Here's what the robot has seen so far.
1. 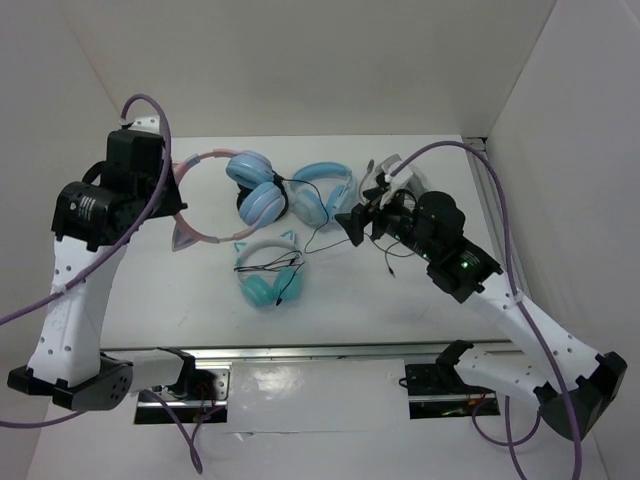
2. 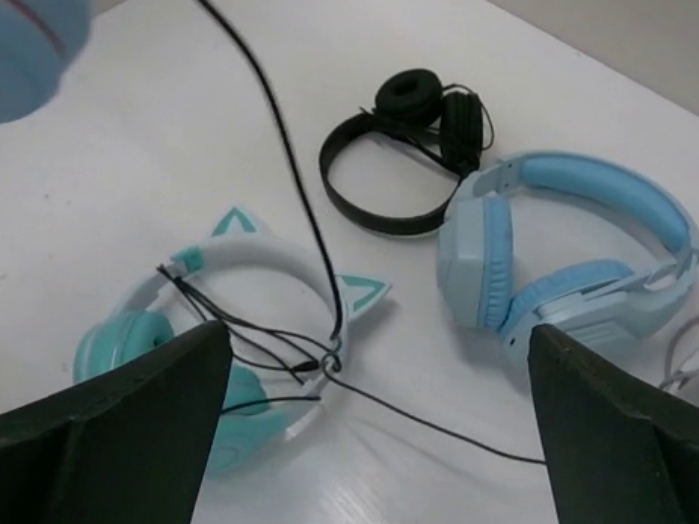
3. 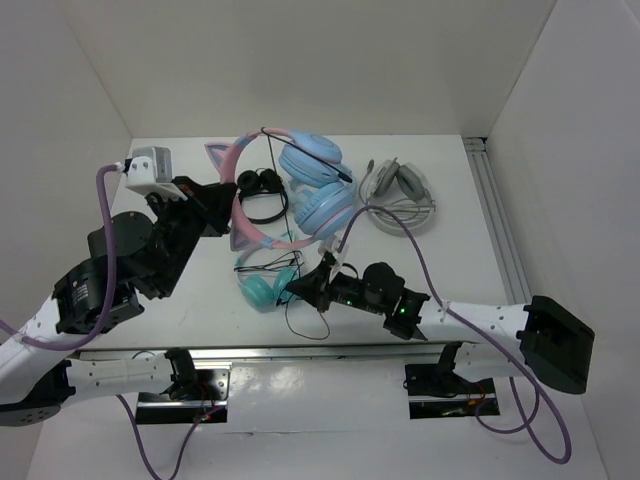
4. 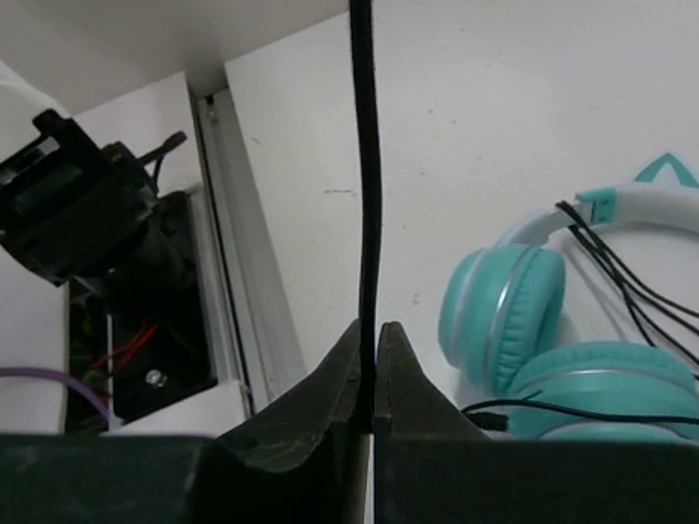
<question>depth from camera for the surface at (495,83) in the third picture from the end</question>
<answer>63.8 centimeters</answer>
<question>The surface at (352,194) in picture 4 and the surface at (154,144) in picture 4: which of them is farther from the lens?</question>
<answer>The surface at (154,144) in picture 4</answer>
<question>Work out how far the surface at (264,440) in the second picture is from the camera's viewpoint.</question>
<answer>42.1 centimeters</answer>
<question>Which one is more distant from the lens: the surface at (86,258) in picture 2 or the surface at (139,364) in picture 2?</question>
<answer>The surface at (86,258) in picture 2</answer>
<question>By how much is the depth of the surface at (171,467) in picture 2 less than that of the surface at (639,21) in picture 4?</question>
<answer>37.6 centimeters</answer>
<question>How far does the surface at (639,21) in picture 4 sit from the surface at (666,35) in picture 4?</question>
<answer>3.1 centimeters</answer>
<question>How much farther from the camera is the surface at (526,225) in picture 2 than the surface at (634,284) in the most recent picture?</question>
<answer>19.1 centimeters</answer>
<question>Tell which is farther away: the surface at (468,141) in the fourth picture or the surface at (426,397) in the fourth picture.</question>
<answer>The surface at (468,141) in the fourth picture</answer>
